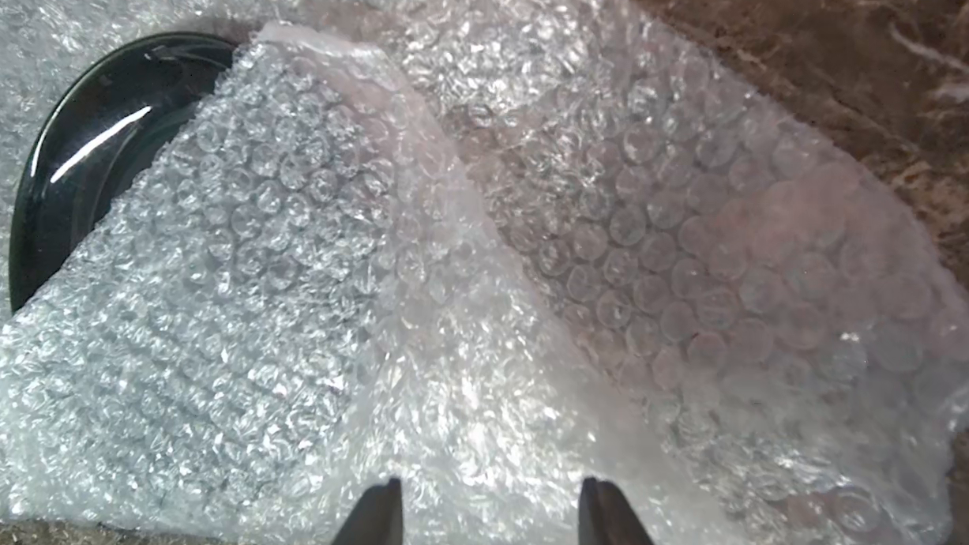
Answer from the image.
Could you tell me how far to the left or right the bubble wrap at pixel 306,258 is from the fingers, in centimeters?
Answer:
Should be 5.4 centimeters left.
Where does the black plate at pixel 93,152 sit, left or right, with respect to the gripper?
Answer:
I'm going with left.
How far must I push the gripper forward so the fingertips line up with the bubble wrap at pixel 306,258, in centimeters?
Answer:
7.3 centimeters along the approach axis.
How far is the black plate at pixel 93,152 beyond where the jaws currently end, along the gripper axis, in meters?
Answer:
0.108 meters or so.
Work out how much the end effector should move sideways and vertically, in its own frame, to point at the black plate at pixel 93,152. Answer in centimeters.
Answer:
You'd move 13.5 centimeters left and 2.3 centimeters up.
